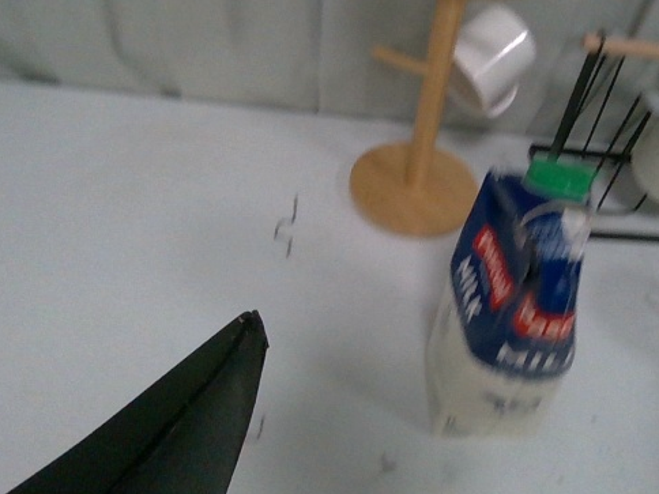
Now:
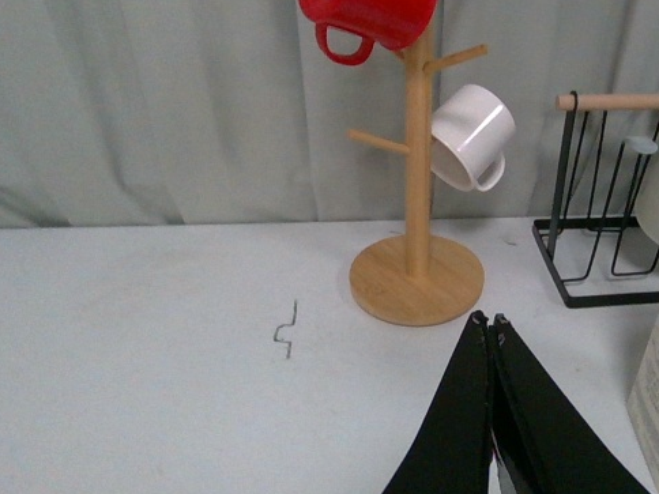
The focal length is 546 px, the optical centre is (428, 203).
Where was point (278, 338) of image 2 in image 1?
[278, 233]
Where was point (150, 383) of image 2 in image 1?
[156, 264]
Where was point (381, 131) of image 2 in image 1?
[398, 36]
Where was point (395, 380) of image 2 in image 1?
[387, 288]
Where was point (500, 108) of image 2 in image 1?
[524, 35]
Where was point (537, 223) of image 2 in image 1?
[534, 147]
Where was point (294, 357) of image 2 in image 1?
[294, 255]
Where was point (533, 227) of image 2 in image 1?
[529, 150]
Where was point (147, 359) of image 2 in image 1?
[152, 241]
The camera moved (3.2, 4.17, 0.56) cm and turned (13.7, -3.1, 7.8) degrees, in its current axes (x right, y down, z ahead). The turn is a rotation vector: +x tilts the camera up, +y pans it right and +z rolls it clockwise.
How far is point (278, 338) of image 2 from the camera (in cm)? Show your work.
In image 1: (278, 233)
Lens distortion: small
Corrected for the turn = (278, 233) rotated by (-13.7, 3.1, -7.8) degrees = (318, 386)
Disparity in y = 386 - 338 = 48 px
Pixels from centre = 386 - 203 = 183 px
Depth = (focal length * move down - pixels from centre * move ahead) / disparity = (546 * 4.17 - 183 * 0.56) / 48 = (2276.82 - 102.48) / 48 = 2174.34 / 48 = 45.3 cm
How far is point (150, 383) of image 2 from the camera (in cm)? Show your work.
In image 1: (156, 264)
Lens distortion: small
Corrected for the turn = (156, 264) rotated by (-13.7, 3.1, -7.8) degrees = (196, 436)
Disparity in y = 436 - 383 = 53 px
Pixels from centre = 436 - 203 = 233 px
Depth = (focal length * move down - pixels from centre * move ahead) / disparity = (546 * 4.17 - 233 * 0.56) / 53 = (2276.82 - 130.48) / 53 = 2146.34 / 53 = 40.5 cm
